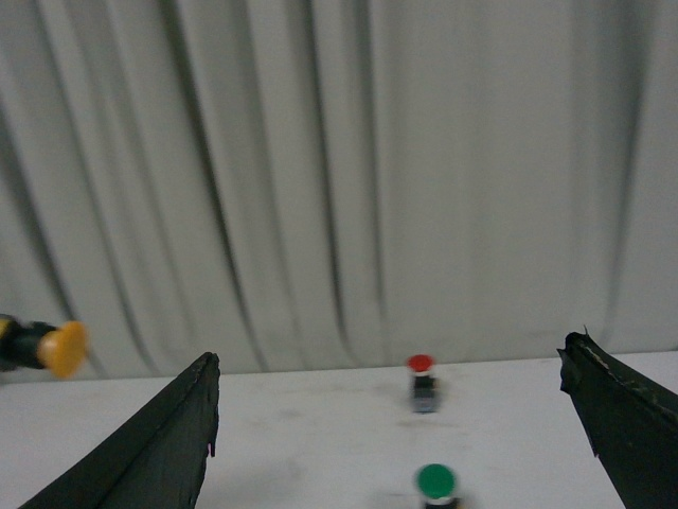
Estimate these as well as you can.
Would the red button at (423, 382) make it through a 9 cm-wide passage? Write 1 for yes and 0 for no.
1

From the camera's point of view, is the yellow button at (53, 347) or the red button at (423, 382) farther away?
the red button

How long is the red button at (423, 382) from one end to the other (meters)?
about 0.083 m

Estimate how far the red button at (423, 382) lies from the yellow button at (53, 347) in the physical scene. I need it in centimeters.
about 44.4 cm

